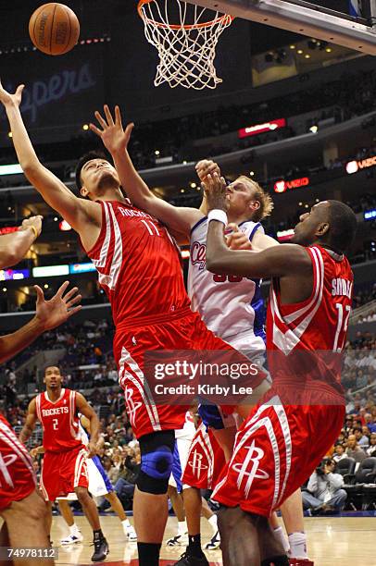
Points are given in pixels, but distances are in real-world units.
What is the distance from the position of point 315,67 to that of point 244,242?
34.3 meters

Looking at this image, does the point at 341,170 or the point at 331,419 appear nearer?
the point at 331,419

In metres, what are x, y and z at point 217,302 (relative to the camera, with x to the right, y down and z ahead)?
(0.19, 0.13, 5.00)

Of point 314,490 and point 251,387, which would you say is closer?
point 251,387

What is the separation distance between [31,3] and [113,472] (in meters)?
29.4

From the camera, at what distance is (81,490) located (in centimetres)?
873

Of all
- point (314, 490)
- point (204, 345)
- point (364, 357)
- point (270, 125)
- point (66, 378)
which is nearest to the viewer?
point (204, 345)

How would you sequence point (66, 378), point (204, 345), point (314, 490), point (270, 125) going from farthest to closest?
point (270, 125) → point (66, 378) → point (314, 490) → point (204, 345)

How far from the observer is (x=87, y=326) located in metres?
35.8

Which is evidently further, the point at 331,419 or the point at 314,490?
the point at 314,490

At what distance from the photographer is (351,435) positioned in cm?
1307

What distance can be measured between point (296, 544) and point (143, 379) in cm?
133

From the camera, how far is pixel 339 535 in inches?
356

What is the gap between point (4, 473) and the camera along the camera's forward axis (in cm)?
320

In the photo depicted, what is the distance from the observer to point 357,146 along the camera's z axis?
110 ft

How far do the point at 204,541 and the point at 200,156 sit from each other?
29686mm

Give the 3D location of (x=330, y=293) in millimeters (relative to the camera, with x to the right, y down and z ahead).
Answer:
(667, 50, 3578)

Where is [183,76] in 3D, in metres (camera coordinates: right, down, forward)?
(-0.05, -2.27, 8.34)

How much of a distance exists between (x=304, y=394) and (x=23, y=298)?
125 feet

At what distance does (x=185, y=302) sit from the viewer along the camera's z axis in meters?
4.53

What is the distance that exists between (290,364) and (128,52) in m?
35.6

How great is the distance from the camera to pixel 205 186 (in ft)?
13.5

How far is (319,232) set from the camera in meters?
3.78
